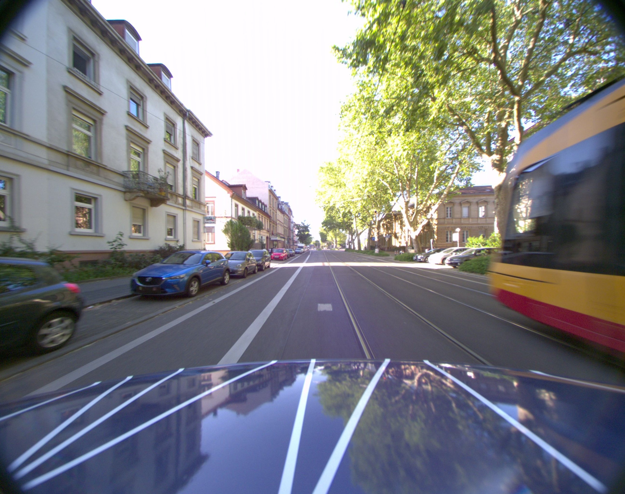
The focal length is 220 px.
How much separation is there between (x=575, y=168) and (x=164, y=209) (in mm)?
18410

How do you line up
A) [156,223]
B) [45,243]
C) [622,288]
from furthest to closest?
[156,223] > [45,243] > [622,288]

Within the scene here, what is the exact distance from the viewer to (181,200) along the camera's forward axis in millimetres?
16947

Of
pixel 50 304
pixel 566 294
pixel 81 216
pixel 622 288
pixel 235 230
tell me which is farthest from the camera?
pixel 235 230

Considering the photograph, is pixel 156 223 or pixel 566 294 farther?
pixel 156 223

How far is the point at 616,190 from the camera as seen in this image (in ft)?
8.21

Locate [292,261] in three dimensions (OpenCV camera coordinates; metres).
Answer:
(-2.59, 1.46, 26.32)

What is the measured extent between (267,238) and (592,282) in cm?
4710

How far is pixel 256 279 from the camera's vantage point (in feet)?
41.6

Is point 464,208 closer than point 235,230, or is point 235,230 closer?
point 235,230

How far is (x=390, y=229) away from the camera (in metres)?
64.0

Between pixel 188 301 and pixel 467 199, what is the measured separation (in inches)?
1758

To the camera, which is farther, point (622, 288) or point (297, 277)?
point (297, 277)

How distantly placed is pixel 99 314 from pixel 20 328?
3.11m

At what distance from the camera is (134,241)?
12548 millimetres

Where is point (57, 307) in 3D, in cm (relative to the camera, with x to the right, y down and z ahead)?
(-402, 91, 344)

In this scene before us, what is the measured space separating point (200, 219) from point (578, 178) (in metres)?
21.5

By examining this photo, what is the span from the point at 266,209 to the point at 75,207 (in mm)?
37445

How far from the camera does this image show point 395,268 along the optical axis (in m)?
16.5

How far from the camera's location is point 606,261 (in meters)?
2.50

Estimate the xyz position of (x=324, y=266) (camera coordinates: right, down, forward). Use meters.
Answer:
(0.85, 1.43, 18.01)

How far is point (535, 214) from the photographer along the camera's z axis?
17411 mm

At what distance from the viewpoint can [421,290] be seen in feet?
27.0
